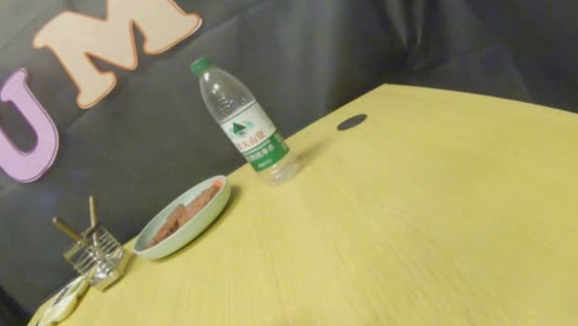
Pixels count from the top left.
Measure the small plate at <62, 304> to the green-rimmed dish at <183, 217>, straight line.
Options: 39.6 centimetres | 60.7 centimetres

39.6 centimetres

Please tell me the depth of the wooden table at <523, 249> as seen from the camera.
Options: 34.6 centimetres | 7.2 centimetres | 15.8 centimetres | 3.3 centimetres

15.8 centimetres

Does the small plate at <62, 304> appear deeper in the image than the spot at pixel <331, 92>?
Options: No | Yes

No

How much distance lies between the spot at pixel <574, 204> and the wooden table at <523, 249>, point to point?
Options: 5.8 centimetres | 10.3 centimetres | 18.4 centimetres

5.8 centimetres

